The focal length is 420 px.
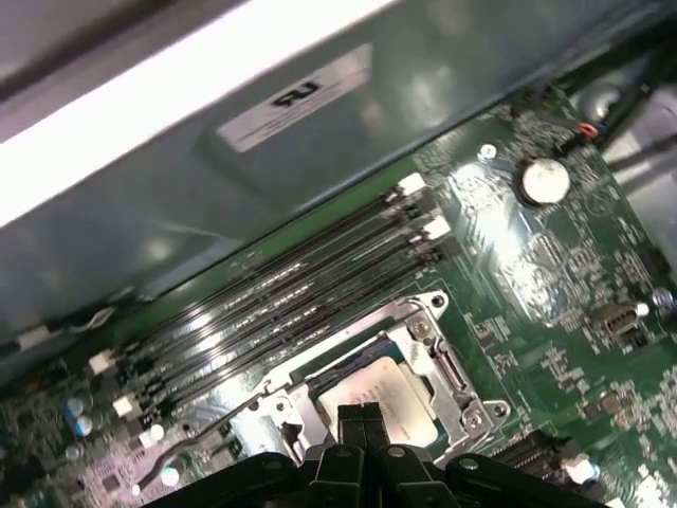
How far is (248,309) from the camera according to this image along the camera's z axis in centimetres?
18.6

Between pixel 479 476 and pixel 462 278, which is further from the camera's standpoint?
pixel 462 278

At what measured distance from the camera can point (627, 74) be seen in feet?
0.659

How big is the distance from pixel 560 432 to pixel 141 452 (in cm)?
18.8

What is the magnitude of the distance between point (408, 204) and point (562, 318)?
8.6 cm

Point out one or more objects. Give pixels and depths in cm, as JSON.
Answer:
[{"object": "round silvery coin battery", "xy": [543, 179], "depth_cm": 18.0}, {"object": "bare rod", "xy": [191, 440], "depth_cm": 18.8}, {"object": "cpu cover", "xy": [449, 372], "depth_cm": 18.1}]

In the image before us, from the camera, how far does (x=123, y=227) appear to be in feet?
0.306

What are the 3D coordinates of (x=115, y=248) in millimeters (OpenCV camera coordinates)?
(-55, -3, 105)

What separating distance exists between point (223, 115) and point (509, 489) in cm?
10.0

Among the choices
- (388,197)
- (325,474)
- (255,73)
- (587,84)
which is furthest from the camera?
(587,84)

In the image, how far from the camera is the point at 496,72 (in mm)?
141

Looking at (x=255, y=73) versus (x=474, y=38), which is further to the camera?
(x=474, y=38)

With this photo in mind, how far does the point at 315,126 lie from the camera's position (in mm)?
96

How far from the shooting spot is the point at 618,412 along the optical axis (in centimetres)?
18.5

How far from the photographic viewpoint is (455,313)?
186 millimetres

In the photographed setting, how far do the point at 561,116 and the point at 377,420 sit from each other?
0.153 meters

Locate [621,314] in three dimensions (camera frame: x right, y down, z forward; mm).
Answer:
(119, 24, 174)

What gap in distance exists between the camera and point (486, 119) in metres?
0.187
